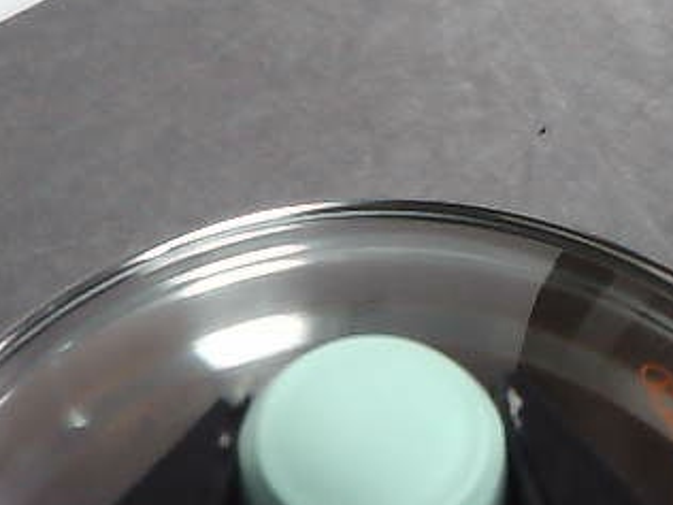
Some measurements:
Depth estimate for the surface at [143, 90], please. -> 47.5 cm.
Depth reading at the surface at [582, 1]? -> 52.0 cm, roughly.
Find the depth of the surface at [424, 275]. -> About 18.5 cm.
Please compute the straight-line distance between the surface at [622, 158] and the surface at [118, 39]. -> Around 26.6 cm, point to point.
